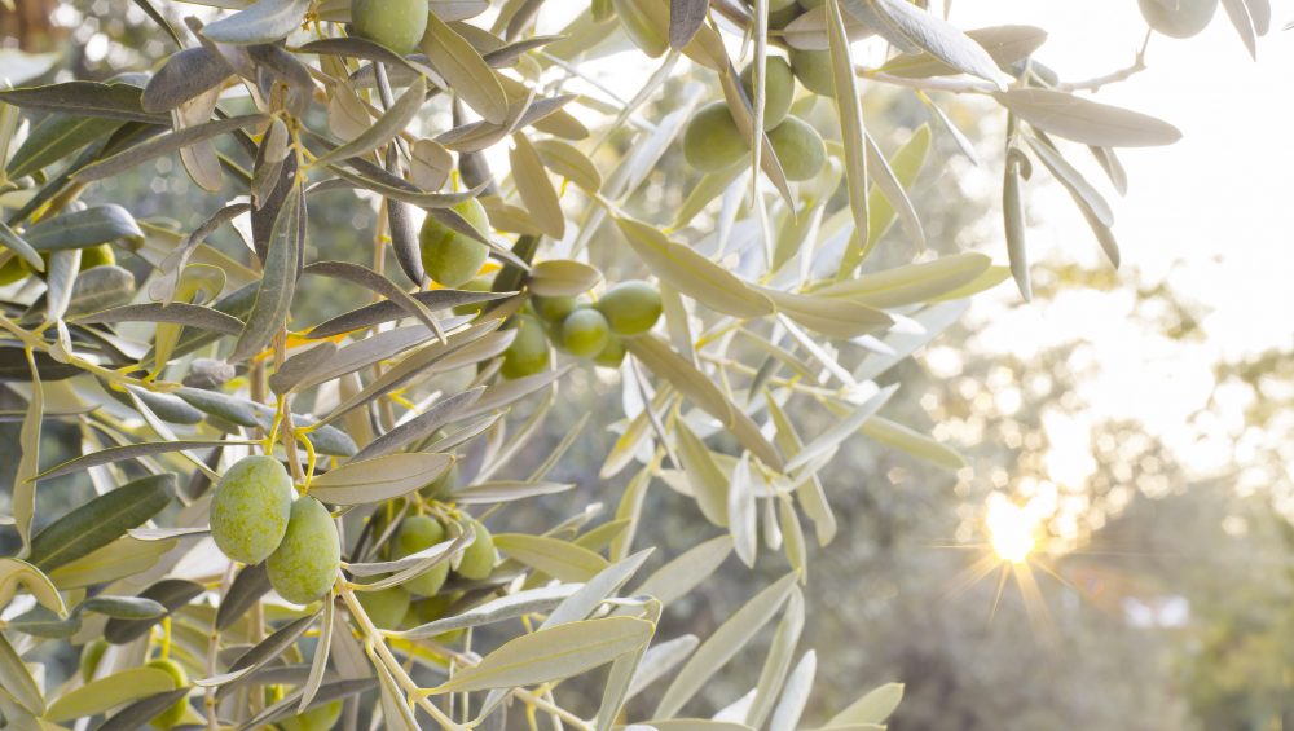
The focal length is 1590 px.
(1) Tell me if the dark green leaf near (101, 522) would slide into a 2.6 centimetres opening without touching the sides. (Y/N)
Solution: Y.
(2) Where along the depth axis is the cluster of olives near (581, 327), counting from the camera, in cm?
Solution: That's 43.2 centimetres.
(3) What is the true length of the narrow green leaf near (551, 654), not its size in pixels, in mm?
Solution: I make the narrow green leaf near (551, 654) about 49 millimetres.
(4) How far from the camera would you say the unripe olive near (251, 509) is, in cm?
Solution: The depth is 32.1 centimetres.
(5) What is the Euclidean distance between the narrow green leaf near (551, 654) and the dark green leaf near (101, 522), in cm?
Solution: The distance is about 11.6 centimetres.
